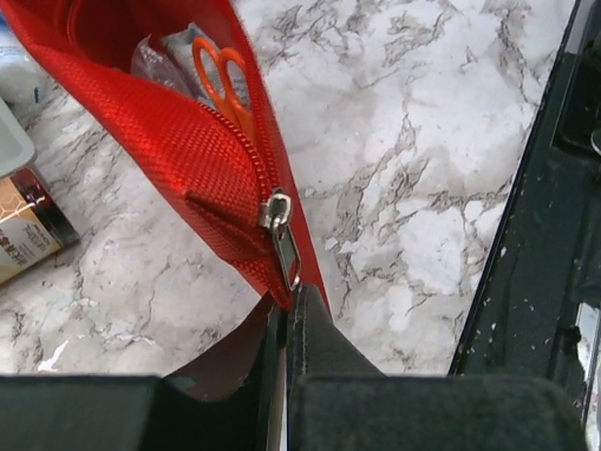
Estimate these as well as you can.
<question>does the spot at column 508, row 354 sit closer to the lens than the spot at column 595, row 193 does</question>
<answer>Yes.</answer>
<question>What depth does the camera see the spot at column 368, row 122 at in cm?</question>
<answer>Roughly 31.7 centimeters.</answer>
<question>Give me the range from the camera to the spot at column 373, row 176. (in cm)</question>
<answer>Roughly 29.1 centimeters.</answer>
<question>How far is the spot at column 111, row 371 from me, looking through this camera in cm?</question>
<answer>Roughly 22.3 centimeters.</answer>
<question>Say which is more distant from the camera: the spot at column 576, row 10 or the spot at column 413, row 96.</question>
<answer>The spot at column 576, row 10.</answer>
